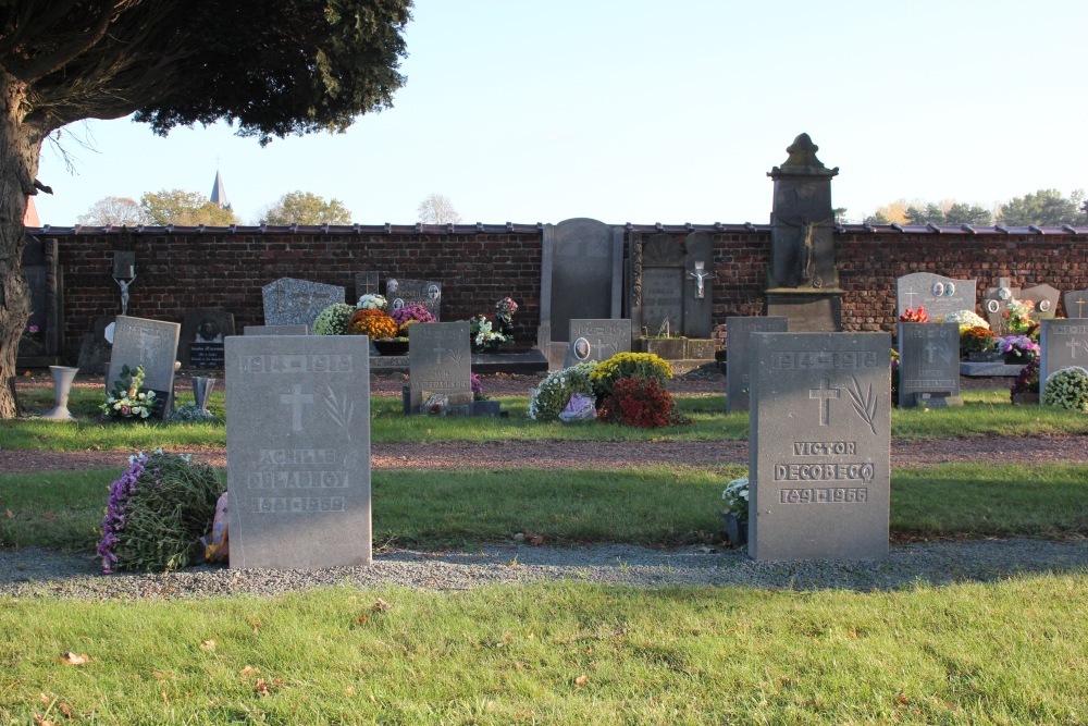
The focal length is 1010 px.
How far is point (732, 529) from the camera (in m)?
5.969
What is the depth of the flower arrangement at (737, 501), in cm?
596.9
